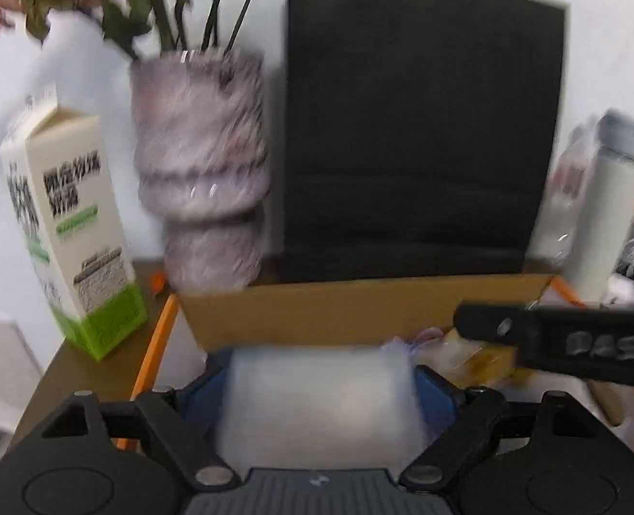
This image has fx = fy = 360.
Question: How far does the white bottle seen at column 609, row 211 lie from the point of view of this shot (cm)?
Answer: 27.8 centimeters

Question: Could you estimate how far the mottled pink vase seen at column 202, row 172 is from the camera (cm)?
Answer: 28.1 centimeters

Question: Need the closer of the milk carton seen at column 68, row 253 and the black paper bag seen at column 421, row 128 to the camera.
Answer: The milk carton

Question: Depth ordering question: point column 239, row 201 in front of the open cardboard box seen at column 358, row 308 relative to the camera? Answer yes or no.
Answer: No

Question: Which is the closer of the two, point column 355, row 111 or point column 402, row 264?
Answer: Point column 355, row 111

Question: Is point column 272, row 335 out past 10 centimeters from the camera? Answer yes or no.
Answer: Yes

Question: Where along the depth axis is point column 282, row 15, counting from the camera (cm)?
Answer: 31.3 centimeters

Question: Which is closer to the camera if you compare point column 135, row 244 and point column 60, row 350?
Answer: Point column 60, row 350

